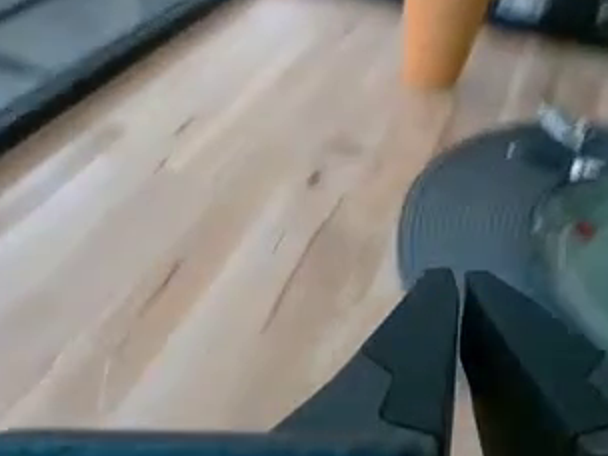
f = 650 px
**Question:** Along the viewing direction, how far away is the spot at 1,73? Measure in inches. Answer in a sentence.
**Answer:** The depth is 97.0 inches.

**Question:** please estimate depth for the spot at 309,37
Measure in inches. Answer in a sentence.
**Answer:** It's about 26.5 inches away.

**Question:** please estimate depth for the spot at 61,381
Measure in inches. Tell me briefly.
**Answer:** 13.7 inches from the camera.

**Question:** Report the depth value at the spot at 97,283. Measure in inches. Answer in a sentence.
**Answer:** Its depth is about 15.7 inches.

**Question:** Depth to the spot at 429,387, please. Measure in inches. Answer in a sentence.
**Answer:** I'd say 2.6 inches.

